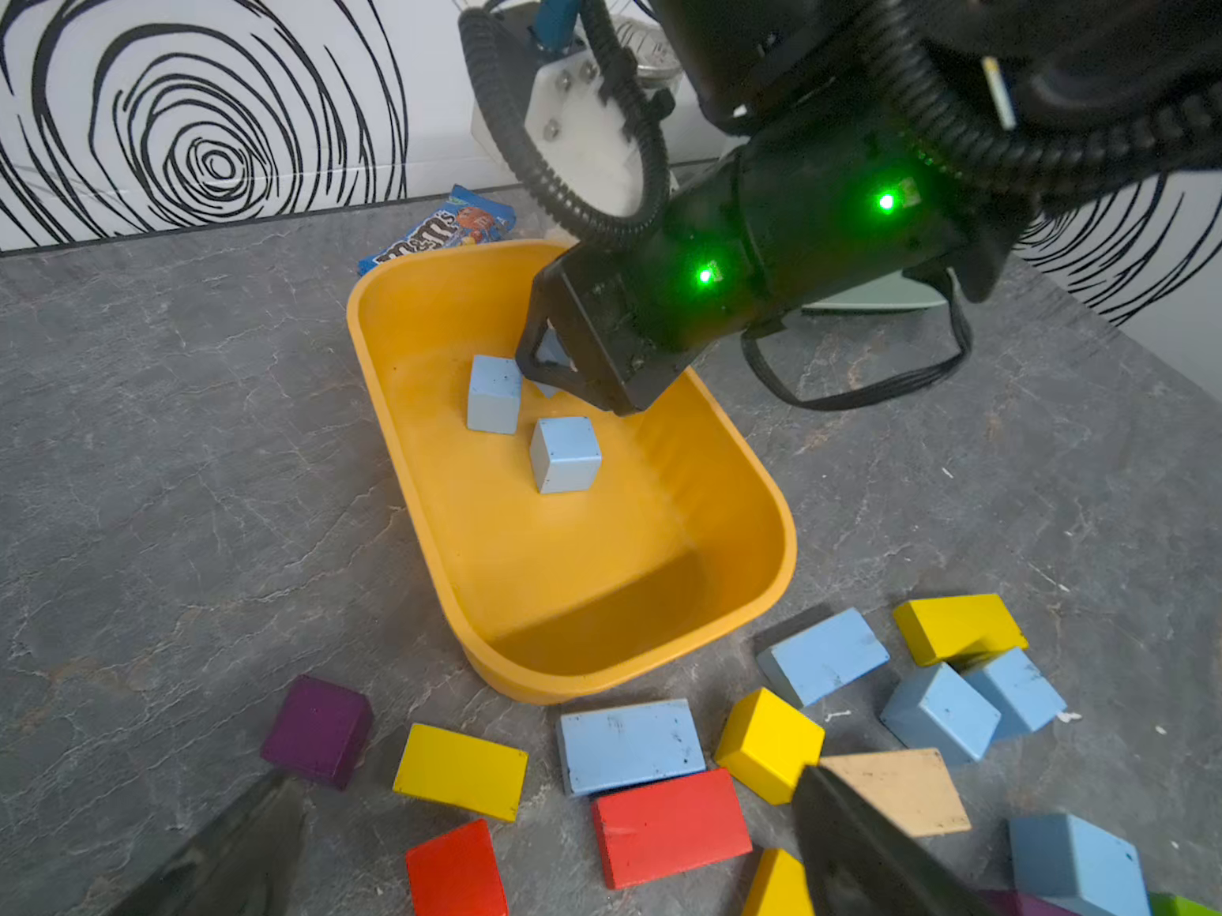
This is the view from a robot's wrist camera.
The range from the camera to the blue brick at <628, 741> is 22.8 centimeters.
